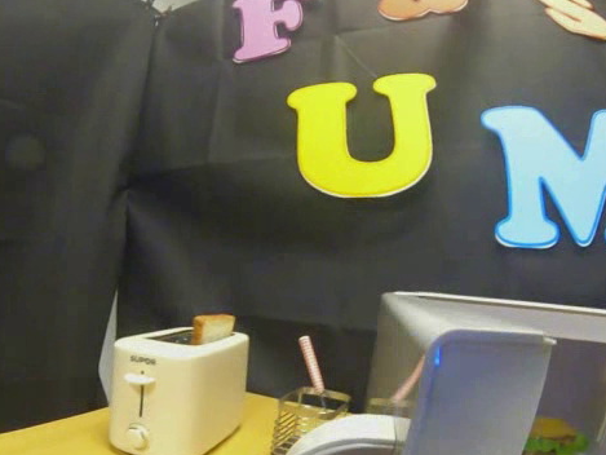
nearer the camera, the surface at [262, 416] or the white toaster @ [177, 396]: The white toaster @ [177, 396]
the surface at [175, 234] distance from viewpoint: 96 centimetres
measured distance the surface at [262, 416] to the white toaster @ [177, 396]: 26 centimetres
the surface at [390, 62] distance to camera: 84 centimetres
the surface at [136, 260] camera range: 98 centimetres
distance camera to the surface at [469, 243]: 70 centimetres
